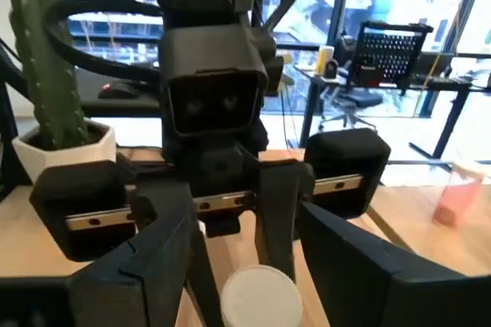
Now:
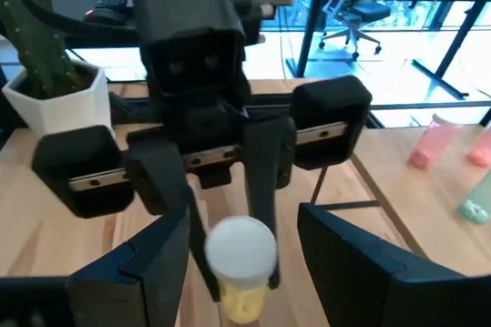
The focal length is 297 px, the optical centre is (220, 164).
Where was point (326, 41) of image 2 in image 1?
[325, 124]
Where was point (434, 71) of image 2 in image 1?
[431, 153]
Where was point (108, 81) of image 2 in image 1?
[117, 145]
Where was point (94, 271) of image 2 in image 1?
on the gripper
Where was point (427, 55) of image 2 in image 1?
[422, 138]
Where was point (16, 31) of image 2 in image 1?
[37, 85]
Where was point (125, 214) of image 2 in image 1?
hidden
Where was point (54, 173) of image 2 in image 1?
moved
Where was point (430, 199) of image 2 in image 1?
[468, 258]
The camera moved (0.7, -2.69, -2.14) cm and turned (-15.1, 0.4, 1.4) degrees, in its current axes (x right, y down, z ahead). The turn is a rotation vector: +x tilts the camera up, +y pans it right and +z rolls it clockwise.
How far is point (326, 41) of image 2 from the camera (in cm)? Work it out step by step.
Match in image 1: (325, 124)
Lens distortion: small
With the camera's turn undone = (325, 124) rotated by (15.1, -0.4, -1.4) degrees = (328, 37)
Disparity in y = 37 − 41 = -4 px, too small to triangulate
Depth by eye ≈ 340.6 cm
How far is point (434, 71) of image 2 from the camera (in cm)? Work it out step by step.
Match in image 1: (431, 153)
Lens distortion: small
With the camera's turn undone = (431, 153) rotated by (15.1, -0.4, -1.4) degrees = (437, 67)
Disparity in y = 67 − 71 = -4 px, too small to triangulate
Depth by eye ≈ 291.1 cm
